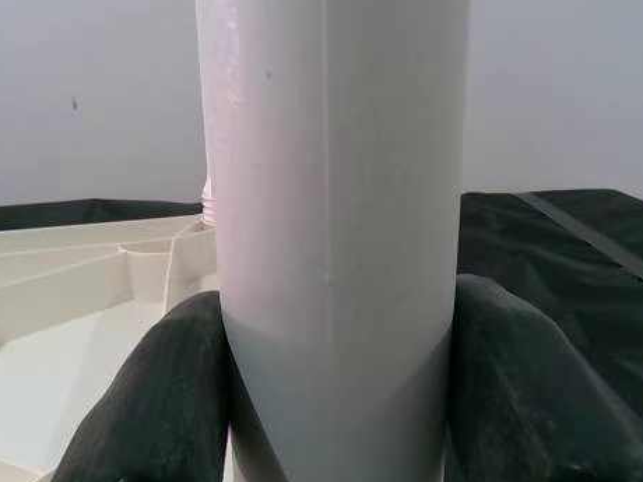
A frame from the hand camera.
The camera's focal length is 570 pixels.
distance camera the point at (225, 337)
The camera is 0.083 metres from the point at (225, 337).
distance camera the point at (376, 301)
The camera is 0.072 metres from the point at (376, 301).
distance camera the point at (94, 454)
The camera is 0.058 metres from the point at (94, 454).
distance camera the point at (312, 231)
The camera is 0.070 metres from the point at (312, 231).
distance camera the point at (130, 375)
The camera is 0.069 metres from the point at (130, 375).
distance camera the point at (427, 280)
The camera is 0.075 metres from the point at (427, 280).
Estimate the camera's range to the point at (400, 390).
Looks like 0.077 metres.
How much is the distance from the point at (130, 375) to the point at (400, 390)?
They're about 0.036 metres apart.
